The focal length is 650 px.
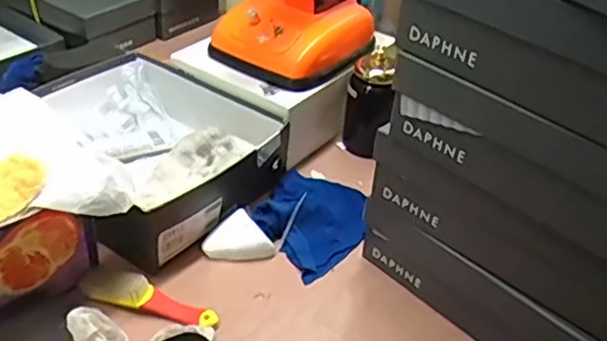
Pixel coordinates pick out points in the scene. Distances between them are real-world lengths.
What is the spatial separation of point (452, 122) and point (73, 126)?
0.547 m

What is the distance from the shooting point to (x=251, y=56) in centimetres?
89.8

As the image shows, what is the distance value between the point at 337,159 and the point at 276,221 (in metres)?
0.206

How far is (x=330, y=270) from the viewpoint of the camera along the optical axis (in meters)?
0.775

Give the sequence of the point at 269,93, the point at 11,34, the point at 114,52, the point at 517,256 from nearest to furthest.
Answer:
the point at 517,256 → the point at 269,93 → the point at 114,52 → the point at 11,34

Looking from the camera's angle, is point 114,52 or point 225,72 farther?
point 114,52

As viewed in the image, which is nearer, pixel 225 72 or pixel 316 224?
pixel 316 224

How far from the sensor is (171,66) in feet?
3.117

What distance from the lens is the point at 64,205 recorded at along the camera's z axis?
621mm

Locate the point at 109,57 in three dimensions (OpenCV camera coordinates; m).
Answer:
(-0.304, -0.178, 1.012)

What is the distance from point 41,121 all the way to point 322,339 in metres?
0.381

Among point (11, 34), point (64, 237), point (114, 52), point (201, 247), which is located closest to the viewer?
point (64, 237)

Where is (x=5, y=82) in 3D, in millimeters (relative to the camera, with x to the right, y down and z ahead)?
(-462, -136, 1002)

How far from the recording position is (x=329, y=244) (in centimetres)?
79.9

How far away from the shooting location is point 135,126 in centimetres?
95.7

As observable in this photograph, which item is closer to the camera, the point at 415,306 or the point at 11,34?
the point at 415,306

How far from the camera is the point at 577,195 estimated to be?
21.08 inches

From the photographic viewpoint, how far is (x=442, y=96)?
1.931 ft

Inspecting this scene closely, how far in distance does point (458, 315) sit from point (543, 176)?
231 mm

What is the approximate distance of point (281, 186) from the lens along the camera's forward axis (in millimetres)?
860

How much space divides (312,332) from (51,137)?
0.346 metres

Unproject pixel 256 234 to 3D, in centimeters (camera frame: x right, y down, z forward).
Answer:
(-5.7, 7.6, 77.4)

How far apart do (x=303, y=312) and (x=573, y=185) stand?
328 millimetres
